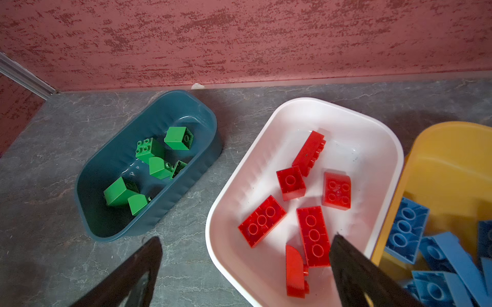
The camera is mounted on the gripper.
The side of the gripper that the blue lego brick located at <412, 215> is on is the right.
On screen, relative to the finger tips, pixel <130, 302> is lower.
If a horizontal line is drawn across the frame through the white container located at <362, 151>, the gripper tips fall below it.
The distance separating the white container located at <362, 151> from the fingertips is 24.7 centimeters.
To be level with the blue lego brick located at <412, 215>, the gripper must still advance 8.5 centimeters.
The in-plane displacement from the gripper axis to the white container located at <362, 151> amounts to 18.1 centimeters to the right and 3.2 centimeters down.
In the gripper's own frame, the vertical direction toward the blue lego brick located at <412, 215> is down.
